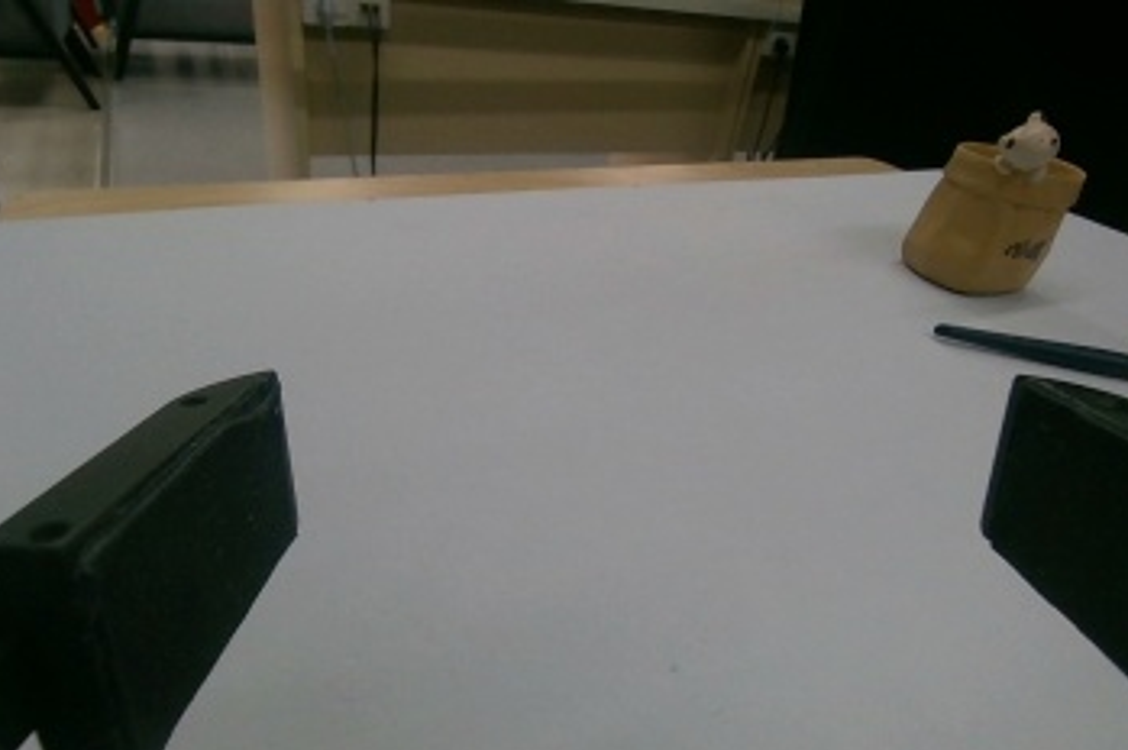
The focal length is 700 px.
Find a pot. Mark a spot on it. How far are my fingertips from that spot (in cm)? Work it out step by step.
Where the fingertips would meet: at (628, 400), depth ≈ 11.2 cm
Pot: at (997, 214), depth ≈ 40.7 cm
Forward = object depth - fingertip depth = 40.7 - 11.2 = 29.5 cm
Right of the fingertips ≈ 24.2 cm
Down from the fingertips ≈ -10.3 cm
Straight-line distance = √(forward² + right² + down²) = √(29.5² + 24.2² + (-10.3)²) = 39.5 cm
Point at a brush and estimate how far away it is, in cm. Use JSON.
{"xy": [1094, 360], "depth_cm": 36.3}
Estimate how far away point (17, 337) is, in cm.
27.2
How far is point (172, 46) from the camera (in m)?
3.715
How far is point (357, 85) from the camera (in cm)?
151.3
